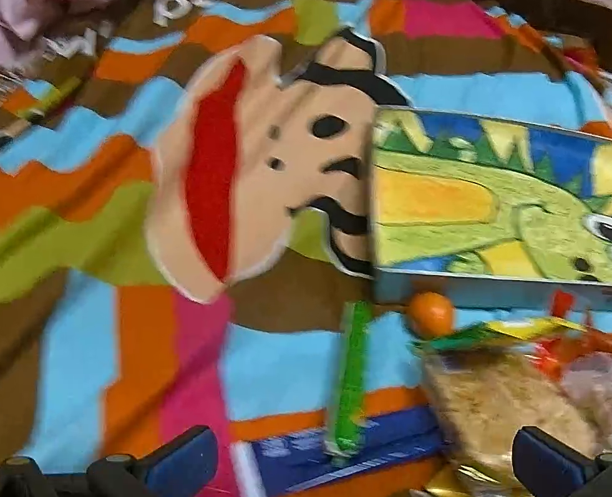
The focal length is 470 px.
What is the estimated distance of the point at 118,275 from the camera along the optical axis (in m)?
0.283

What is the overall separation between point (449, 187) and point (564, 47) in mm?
427

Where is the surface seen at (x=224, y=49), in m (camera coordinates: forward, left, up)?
(0.472, 0.093, 0.220)

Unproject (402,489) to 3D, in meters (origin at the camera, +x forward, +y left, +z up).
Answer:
(0.195, -0.044, -0.114)

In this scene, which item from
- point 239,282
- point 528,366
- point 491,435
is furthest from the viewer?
point 239,282

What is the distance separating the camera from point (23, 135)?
14.86 inches

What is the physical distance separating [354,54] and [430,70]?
0.311 ft

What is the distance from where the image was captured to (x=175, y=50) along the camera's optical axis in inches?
17.62

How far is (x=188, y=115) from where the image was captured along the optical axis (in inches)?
14.94

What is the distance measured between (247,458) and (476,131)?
410mm

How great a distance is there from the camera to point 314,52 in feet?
1.599

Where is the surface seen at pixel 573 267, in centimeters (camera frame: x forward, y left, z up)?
(33.9, -22.0, -1.0)

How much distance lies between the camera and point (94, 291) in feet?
0.862

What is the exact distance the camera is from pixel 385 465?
20.6cm

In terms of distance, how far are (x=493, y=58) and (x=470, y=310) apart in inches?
15.03

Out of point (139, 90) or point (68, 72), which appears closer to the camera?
point (139, 90)

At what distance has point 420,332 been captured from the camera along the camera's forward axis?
0.291 meters

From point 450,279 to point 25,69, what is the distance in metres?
0.624

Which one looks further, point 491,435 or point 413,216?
point 413,216

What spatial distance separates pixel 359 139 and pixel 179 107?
183mm

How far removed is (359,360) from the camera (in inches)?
10.27

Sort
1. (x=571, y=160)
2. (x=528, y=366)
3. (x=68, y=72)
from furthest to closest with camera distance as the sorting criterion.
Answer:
(x=68, y=72) → (x=571, y=160) → (x=528, y=366)

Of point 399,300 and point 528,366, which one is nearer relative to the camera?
point 528,366
